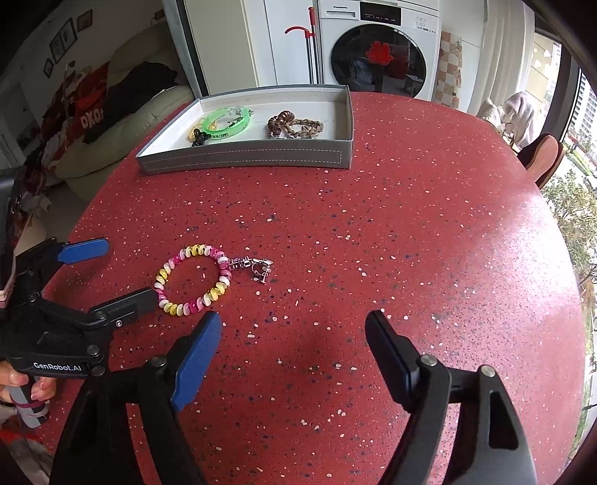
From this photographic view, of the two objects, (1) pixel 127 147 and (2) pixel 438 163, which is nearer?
(2) pixel 438 163

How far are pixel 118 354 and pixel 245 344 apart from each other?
0.123 meters

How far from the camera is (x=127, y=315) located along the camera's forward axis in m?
0.112

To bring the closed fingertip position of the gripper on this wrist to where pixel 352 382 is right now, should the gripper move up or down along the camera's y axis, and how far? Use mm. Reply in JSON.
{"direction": "down", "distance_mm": 45}

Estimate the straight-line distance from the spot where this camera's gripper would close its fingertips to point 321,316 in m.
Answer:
0.030

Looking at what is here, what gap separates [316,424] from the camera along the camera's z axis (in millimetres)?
114

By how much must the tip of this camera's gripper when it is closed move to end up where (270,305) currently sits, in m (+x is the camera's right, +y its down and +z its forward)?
(-0.017, 0.000, 0.031)

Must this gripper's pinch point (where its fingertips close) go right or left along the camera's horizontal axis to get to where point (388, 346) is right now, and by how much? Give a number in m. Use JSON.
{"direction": "right", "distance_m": 0.037}

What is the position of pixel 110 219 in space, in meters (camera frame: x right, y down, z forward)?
(-0.253, -0.050, 0.243)

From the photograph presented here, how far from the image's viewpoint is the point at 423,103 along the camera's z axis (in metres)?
0.336

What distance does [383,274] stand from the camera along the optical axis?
163 mm

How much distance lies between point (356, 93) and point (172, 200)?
1.307 feet

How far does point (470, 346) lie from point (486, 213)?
153 millimetres

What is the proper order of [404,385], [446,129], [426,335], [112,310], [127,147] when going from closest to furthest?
[404,385] < [112,310] < [426,335] < [446,129] < [127,147]

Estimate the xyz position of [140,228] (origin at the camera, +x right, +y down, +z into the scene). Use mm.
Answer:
(-174, -30, 220)

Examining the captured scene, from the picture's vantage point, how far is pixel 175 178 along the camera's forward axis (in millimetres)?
260

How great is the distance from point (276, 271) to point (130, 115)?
1.146 metres

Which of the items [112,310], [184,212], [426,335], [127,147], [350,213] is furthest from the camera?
[127,147]

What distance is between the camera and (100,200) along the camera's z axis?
0.278 m

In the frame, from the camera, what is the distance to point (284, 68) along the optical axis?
37.13 inches

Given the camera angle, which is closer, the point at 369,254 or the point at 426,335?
the point at 426,335

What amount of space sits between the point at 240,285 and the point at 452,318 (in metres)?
0.164

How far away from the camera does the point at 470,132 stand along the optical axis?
27.6 centimetres

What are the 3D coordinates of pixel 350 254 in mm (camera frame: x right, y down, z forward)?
(45, 0, 175)

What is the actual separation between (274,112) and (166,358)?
370mm

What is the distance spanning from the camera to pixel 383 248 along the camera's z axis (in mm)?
175

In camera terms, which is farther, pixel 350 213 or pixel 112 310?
pixel 350 213
